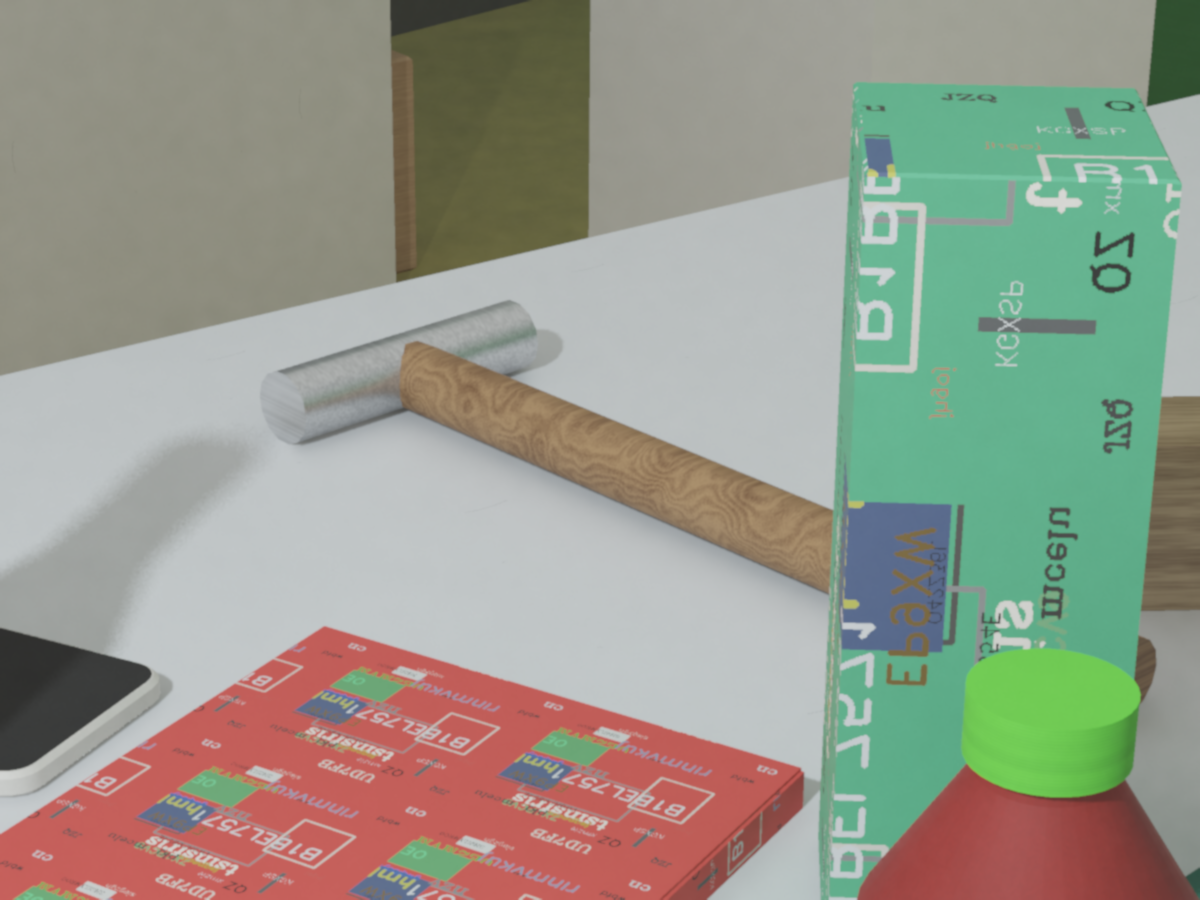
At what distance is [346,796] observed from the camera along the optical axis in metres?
0.72

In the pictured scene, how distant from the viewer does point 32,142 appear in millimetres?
2547

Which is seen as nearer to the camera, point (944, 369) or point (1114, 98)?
point (944, 369)

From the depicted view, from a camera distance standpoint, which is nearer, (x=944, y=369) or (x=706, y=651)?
(x=944, y=369)

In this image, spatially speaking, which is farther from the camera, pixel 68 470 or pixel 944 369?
pixel 68 470

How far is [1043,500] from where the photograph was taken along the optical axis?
1.963ft

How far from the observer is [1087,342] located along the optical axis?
0.58 meters

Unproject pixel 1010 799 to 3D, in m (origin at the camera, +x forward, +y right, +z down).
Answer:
(0.468, 0.071, 0.060)

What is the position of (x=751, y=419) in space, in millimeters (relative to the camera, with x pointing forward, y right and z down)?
(990, 55, -11)

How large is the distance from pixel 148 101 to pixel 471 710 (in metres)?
1.93

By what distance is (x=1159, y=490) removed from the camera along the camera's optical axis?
83.2cm

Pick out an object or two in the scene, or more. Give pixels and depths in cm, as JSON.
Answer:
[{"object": "box", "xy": [984, 420], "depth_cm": 59.2}]

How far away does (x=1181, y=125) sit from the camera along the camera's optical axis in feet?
4.42

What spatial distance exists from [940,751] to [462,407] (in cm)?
36.5

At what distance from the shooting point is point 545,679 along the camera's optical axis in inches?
31.64

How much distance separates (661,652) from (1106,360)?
265 mm

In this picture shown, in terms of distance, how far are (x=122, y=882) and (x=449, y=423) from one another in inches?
12.61

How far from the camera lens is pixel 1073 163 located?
1.899 feet
